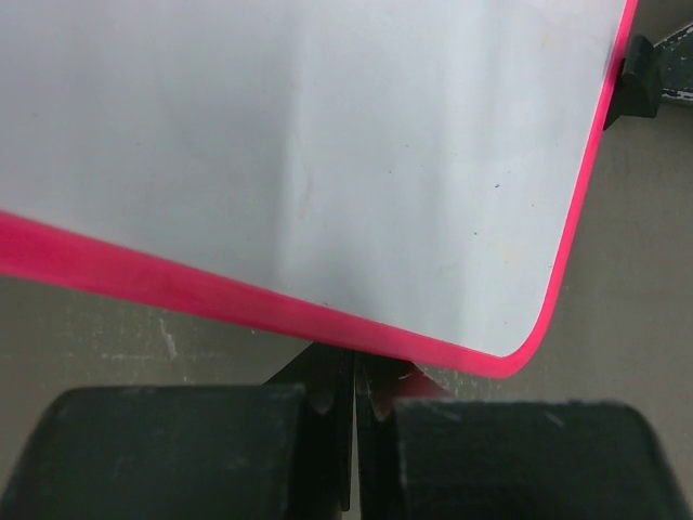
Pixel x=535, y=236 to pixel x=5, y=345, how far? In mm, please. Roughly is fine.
169
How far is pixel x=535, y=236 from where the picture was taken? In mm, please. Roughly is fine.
124
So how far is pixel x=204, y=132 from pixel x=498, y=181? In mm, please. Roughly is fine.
79
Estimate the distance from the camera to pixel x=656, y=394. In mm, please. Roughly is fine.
173
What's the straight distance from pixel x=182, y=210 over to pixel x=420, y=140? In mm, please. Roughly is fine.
56
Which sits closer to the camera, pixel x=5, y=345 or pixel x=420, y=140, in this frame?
pixel x=420, y=140
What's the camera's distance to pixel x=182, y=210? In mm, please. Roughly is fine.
73
